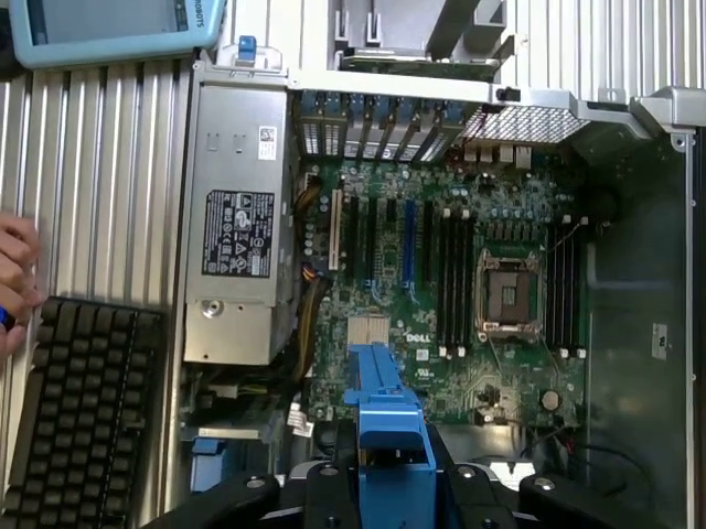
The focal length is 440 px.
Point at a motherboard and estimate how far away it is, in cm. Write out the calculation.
Pixel: (452, 259)
Edge pixels: (444, 164), (447, 423)
Size in the image = √((447 − 444)² + (423 − 164)²) = 259 px
Physical size ≈ 28.6 cm
Depth = focal length × physical size / size in the image = 440 × 28.6 / 259 = 48.6 cm
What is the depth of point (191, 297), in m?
0.319
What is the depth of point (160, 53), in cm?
46.8
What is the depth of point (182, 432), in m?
0.326
